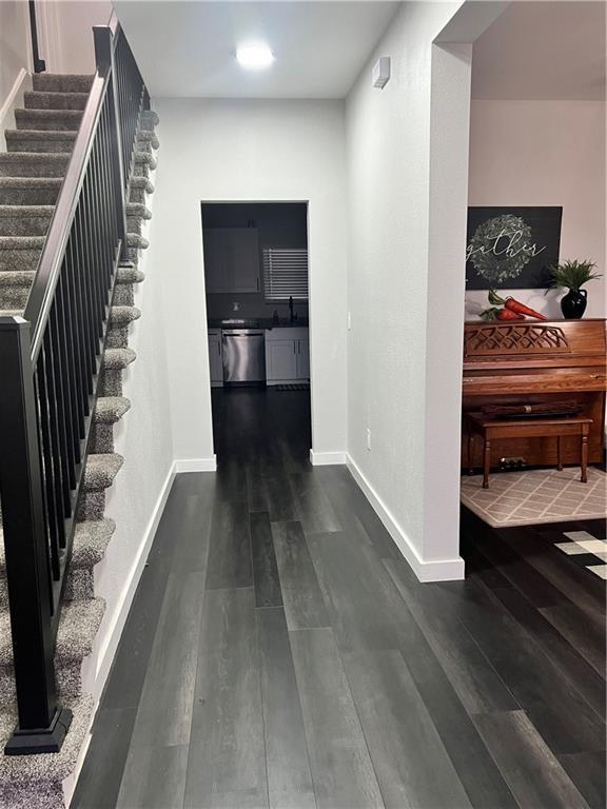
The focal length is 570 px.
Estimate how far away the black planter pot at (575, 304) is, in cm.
434.4
